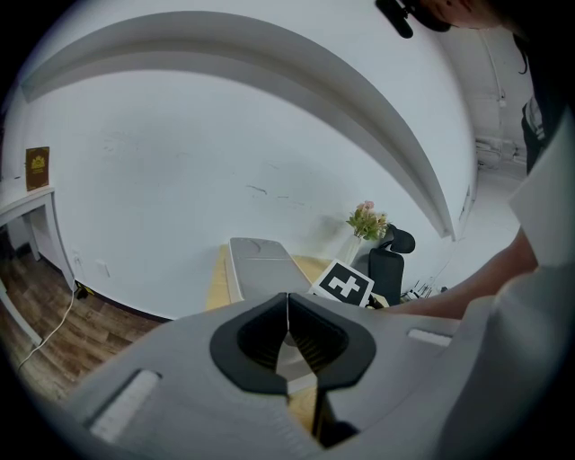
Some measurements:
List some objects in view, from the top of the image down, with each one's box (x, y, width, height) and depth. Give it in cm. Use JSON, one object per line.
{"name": "black office chair", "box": [368, 225, 47, 81], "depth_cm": 77.2}
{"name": "flower vase", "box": [336, 234, 26, 32], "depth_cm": 56.0}

